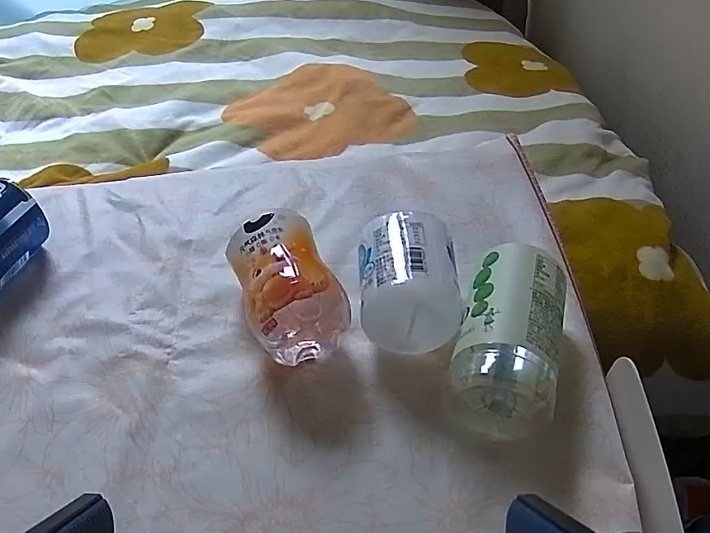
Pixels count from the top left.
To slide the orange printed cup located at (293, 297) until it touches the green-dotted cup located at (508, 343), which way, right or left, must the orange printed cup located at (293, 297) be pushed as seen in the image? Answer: Right.
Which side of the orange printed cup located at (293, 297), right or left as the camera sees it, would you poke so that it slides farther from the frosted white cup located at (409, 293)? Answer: Right.
